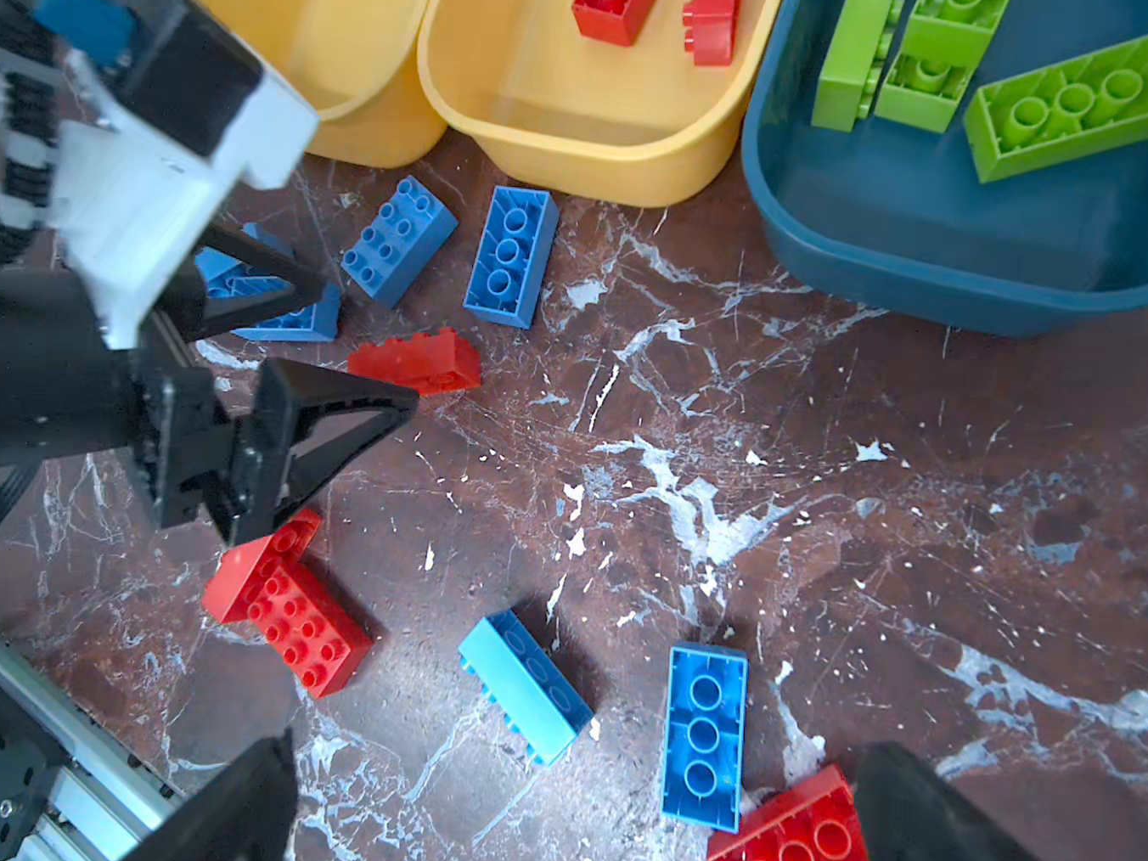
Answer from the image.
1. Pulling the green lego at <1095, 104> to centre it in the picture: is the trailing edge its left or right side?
Right.
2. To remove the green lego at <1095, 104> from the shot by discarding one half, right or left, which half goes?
Right.
